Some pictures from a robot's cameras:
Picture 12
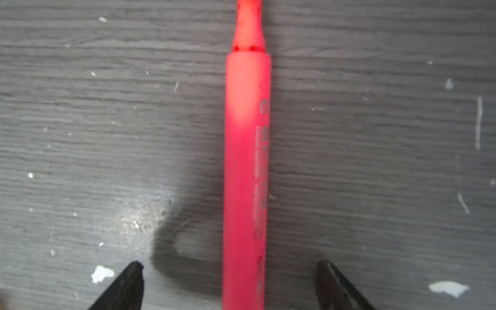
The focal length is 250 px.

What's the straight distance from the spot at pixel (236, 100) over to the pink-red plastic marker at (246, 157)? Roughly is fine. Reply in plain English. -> The estimated distance from the pink-red plastic marker at (246, 157) to the spot at pixel (236, 100) is 17 mm.
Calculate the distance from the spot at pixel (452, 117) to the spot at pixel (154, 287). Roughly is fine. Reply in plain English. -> Between the spot at pixel (452, 117) and the spot at pixel (154, 287), the distance is 127 mm.
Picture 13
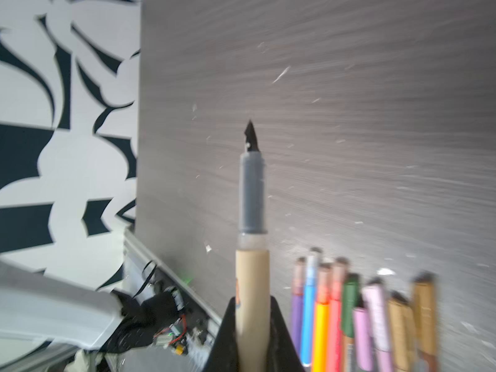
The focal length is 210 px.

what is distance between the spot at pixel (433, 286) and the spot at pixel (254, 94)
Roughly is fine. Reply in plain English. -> In the real scene, the spot at pixel (433, 286) and the spot at pixel (254, 94) are separated by 289 mm, point to point.
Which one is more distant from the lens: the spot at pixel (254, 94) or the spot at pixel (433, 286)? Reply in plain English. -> From the camera's viewpoint, the farther of the spot at pixel (254, 94) and the spot at pixel (433, 286) is the spot at pixel (254, 94).
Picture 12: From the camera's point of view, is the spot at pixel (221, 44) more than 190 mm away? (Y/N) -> N
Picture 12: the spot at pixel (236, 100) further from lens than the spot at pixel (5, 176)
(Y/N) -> N
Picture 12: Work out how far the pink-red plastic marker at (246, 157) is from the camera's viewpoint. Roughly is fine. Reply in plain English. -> Along the camera's viewing axis, the pink-red plastic marker at (246, 157) is 79 mm out.
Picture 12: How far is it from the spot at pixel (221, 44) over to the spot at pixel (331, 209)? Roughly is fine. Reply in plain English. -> The 3D distance between the spot at pixel (221, 44) and the spot at pixel (331, 209) comes to 69 mm.
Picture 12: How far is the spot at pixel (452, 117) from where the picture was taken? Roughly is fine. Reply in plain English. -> The spot at pixel (452, 117) lies at roughly 86 mm from the camera.
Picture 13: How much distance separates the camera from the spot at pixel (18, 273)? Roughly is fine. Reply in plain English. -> The depth at the spot at pixel (18, 273) is 261 mm.
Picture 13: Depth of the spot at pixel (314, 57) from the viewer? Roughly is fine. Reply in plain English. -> The spot at pixel (314, 57) appears at a camera distance of 242 mm.
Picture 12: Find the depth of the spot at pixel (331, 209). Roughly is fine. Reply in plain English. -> The distance from the camera to the spot at pixel (331, 209) is 96 mm.
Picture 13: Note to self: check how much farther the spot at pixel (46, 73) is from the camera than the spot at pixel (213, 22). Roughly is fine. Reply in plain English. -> The depth of the spot at pixel (46, 73) minus the depth of the spot at pixel (213, 22) comes out to 125 mm.
